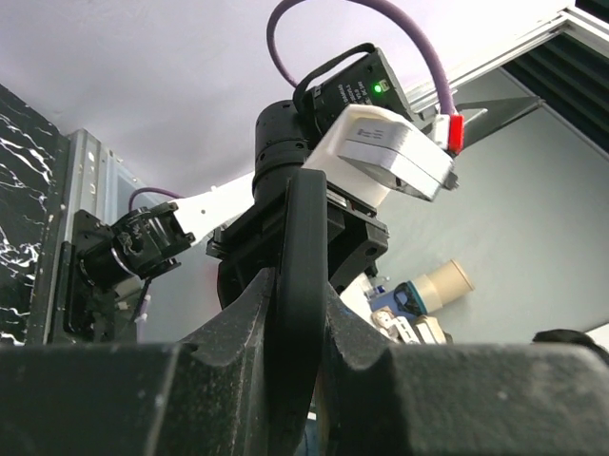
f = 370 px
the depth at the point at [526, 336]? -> 223cm
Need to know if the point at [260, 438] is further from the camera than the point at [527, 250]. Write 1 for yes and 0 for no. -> 0
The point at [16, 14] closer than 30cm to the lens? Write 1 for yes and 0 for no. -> 0
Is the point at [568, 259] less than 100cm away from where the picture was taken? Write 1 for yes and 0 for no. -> 0
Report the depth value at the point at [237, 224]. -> 24cm
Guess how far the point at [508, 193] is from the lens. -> 268cm
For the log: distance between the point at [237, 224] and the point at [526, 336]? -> 253cm
